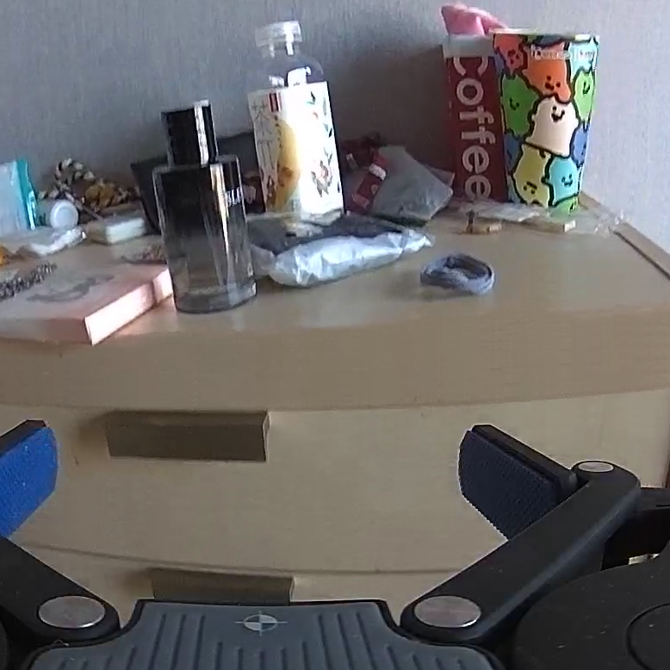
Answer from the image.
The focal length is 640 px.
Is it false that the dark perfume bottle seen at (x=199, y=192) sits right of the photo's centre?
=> Yes.
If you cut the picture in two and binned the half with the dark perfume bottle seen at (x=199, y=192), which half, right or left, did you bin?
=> Left.
